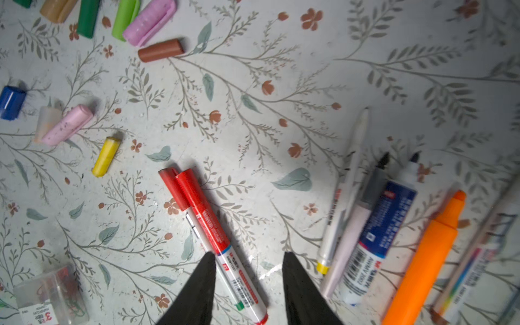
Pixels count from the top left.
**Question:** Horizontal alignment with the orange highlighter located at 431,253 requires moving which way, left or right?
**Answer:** Right.

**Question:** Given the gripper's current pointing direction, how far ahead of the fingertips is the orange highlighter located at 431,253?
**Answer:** 27 mm.

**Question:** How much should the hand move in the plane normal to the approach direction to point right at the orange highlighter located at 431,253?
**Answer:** Right 134 mm and down 31 mm.

